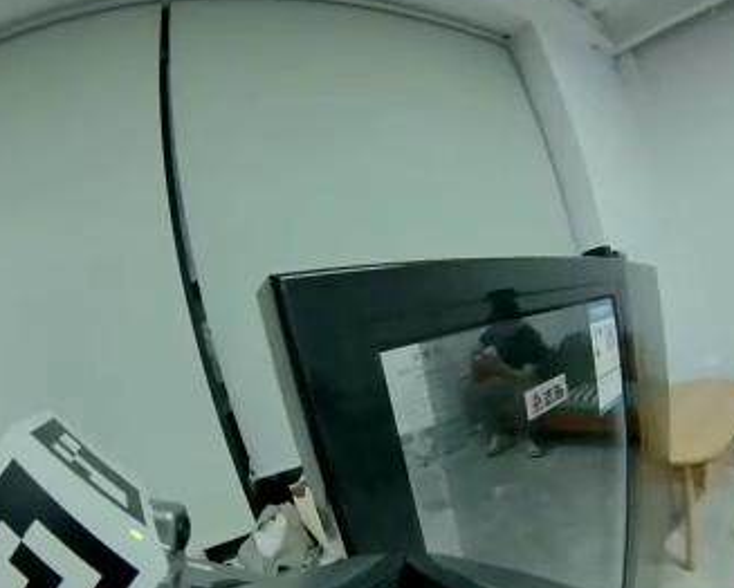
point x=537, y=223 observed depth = 155.5 cm
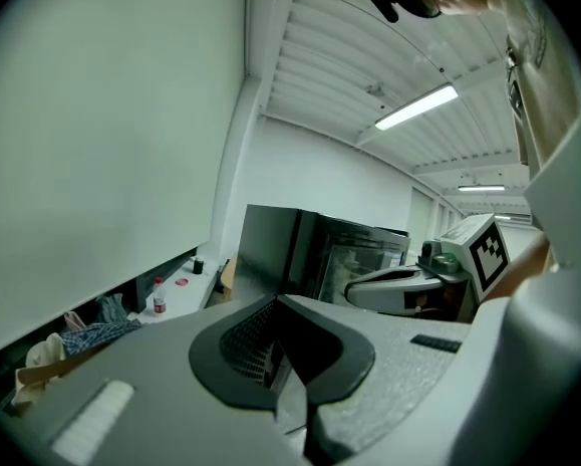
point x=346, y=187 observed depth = 284.6 cm
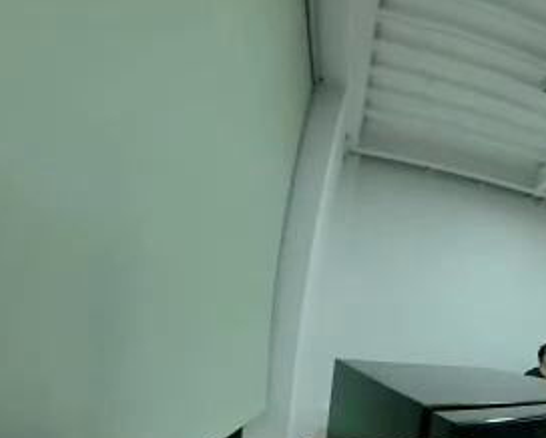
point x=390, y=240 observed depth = 254.5 cm
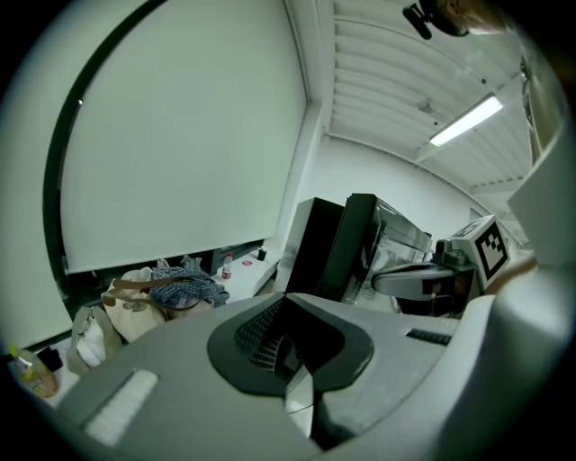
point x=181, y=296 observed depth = 38.5 cm
